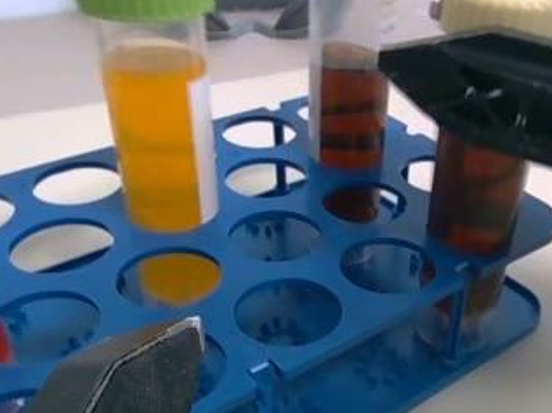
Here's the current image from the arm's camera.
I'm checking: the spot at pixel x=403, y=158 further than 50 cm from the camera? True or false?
false
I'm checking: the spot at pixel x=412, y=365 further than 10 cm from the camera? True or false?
true
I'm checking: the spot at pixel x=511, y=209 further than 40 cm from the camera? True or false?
false
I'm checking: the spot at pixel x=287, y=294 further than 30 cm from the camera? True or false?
false
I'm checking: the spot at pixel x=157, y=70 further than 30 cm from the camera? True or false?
false
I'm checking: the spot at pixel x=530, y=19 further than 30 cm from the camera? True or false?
false
